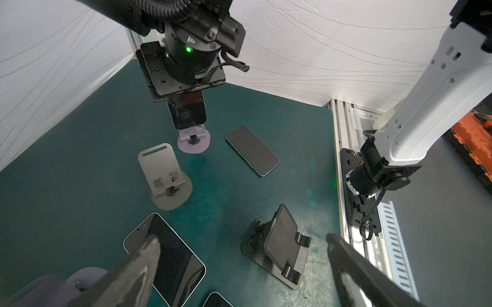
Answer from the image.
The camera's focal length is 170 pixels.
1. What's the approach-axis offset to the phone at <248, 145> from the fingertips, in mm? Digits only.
349
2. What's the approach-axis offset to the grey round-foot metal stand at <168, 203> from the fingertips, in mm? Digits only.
209
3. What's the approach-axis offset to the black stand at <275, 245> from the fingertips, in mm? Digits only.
95
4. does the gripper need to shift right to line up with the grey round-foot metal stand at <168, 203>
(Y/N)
N
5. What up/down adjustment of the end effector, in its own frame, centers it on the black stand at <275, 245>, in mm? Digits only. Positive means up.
-134
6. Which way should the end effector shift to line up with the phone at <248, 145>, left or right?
right
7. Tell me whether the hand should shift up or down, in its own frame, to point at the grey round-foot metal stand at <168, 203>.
down
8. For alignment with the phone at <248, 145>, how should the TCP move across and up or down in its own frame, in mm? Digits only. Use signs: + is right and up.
(14, -112)
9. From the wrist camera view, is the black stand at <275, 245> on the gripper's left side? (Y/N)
N
